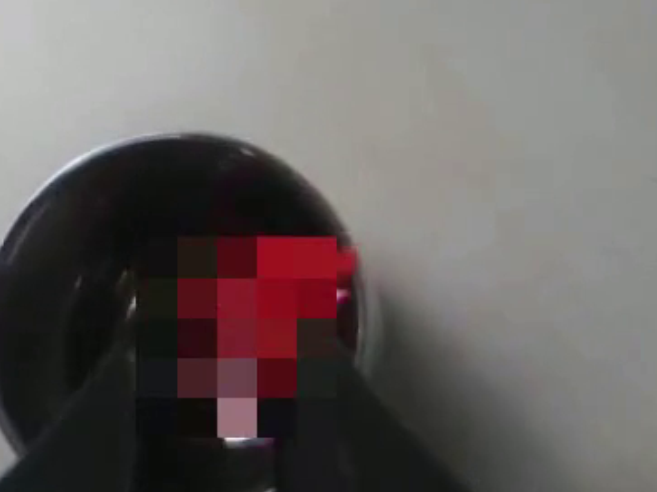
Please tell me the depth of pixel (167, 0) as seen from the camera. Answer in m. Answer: approx. 0.244 m
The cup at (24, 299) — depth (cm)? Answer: approx. 16.4 cm
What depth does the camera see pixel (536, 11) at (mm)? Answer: approx. 237 mm
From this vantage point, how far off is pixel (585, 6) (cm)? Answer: approx. 23.6 cm
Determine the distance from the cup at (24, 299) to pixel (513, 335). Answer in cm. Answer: approx. 11.6 cm
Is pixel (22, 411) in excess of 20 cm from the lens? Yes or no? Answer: no
